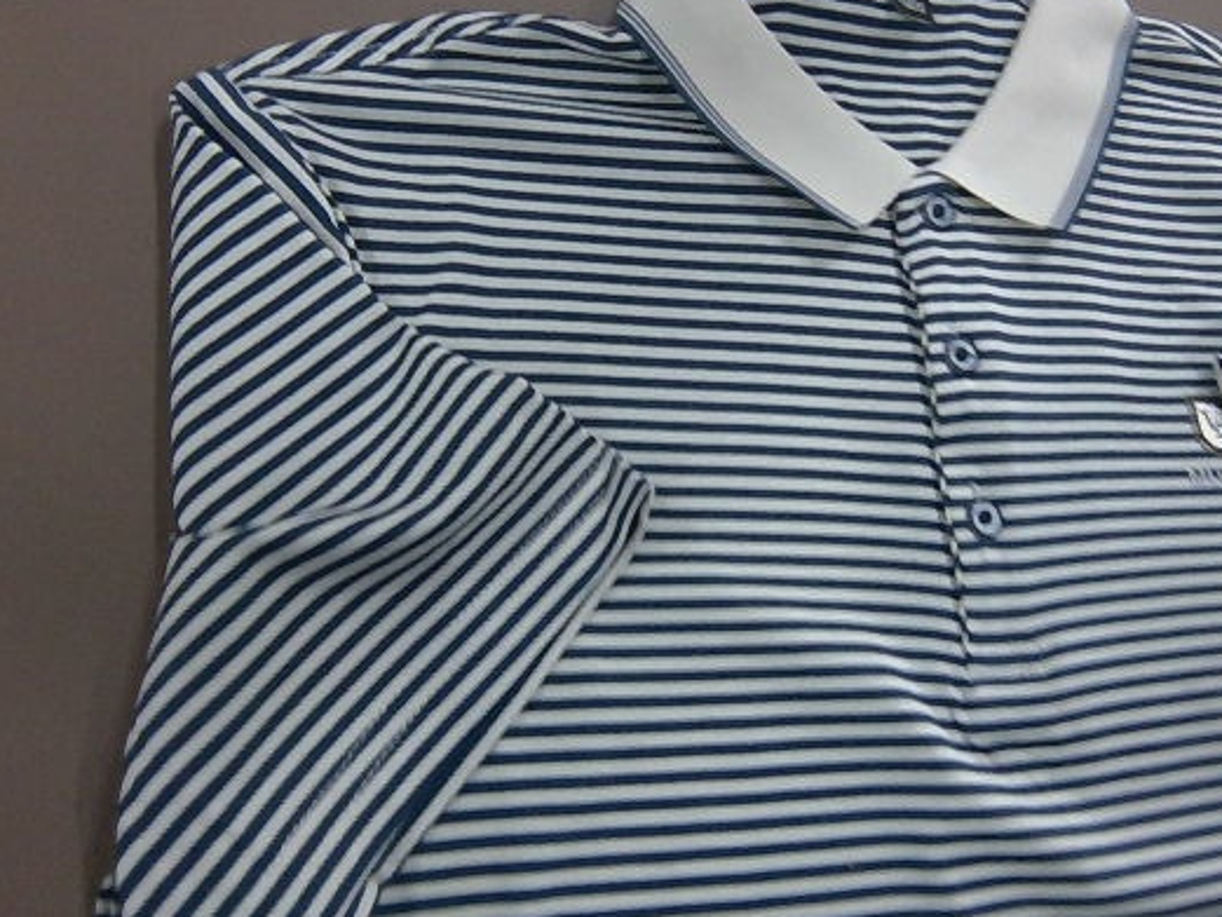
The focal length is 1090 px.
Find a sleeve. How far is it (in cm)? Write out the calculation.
Position in the image: (404, 528)
Endpoints: (174, 507), (629, 549)
Size in pixels = √((629 - 174)² + (549 - 507)²) = 457 px
Actual size ≈ 11.0 cm
Depth = focal length × actual size / size in pixels = 1090 × 11.0 / 457 = 26.2 cm
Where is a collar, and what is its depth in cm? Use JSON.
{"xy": [1023, 155], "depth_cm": 35.9}
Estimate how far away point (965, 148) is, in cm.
35.7
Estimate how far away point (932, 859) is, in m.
0.284
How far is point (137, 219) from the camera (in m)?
0.283
